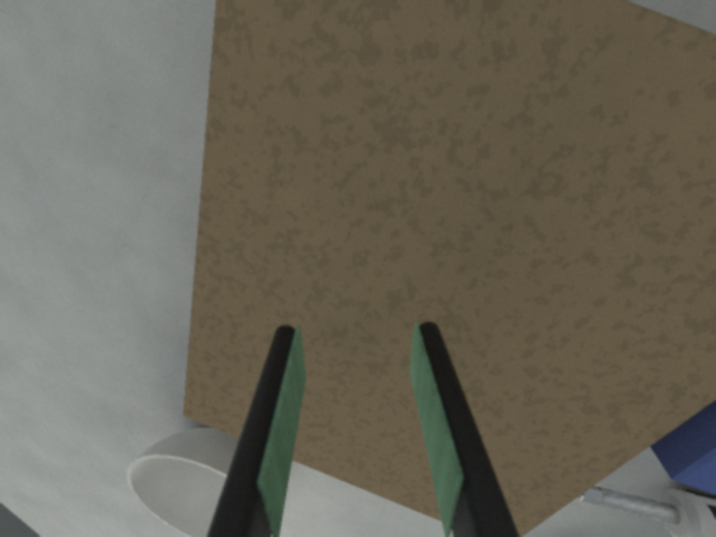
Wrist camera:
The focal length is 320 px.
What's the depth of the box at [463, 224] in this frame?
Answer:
9.7 centimetres
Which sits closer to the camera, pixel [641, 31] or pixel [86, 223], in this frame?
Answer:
pixel [641, 31]
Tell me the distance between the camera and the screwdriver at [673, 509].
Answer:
16.2 centimetres
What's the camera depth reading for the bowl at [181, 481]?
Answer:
24.3 centimetres
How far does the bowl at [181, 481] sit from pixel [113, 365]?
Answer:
10.3 centimetres
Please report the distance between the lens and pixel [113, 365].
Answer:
22.3 centimetres
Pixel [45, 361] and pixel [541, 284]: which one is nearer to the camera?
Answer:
pixel [541, 284]
